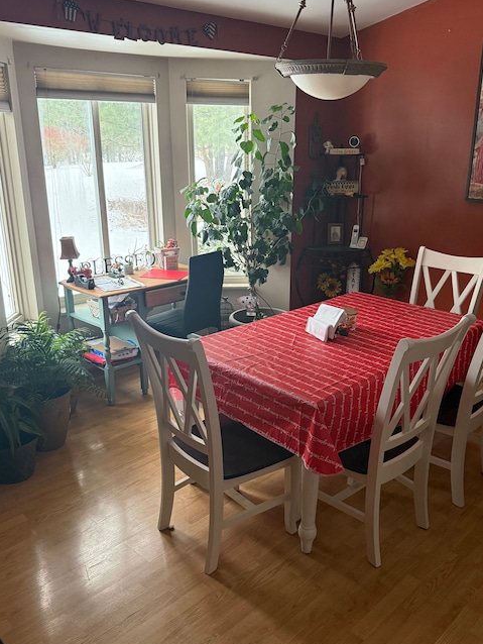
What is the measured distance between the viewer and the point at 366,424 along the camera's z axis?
2267mm

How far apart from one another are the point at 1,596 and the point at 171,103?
12.0 feet

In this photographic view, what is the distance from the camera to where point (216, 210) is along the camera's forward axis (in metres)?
4.47

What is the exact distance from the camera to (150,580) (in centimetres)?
234

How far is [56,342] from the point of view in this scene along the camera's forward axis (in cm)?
339

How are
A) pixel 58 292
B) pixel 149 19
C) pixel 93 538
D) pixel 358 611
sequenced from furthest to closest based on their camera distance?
1. pixel 58 292
2. pixel 149 19
3. pixel 93 538
4. pixel 358 611

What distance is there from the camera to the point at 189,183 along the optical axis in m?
4.88

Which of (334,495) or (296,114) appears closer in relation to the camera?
(334,495)

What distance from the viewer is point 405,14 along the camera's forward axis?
4.28 meters

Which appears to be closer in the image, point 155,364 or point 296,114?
point 155,364

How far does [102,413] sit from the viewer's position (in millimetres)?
3825

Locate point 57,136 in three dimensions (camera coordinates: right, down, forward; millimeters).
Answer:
(-1258, -1269, 4210)

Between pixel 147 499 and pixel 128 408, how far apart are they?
1.08 m

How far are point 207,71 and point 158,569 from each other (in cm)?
368

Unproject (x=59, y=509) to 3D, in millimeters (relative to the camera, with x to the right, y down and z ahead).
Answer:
(-861, 891, 2830)

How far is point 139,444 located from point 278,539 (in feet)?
3.81

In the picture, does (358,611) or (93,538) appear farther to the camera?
(93,538)

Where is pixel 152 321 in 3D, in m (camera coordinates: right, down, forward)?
(-0.57, 0.00, 3.90)

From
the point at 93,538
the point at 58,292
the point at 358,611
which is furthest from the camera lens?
the point at 58,292

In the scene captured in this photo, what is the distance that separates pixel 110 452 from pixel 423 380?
71.9 inches

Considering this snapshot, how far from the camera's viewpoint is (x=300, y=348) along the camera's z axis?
2.63 m

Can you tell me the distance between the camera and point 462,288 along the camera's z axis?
437cm

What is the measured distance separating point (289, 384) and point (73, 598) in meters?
1.17
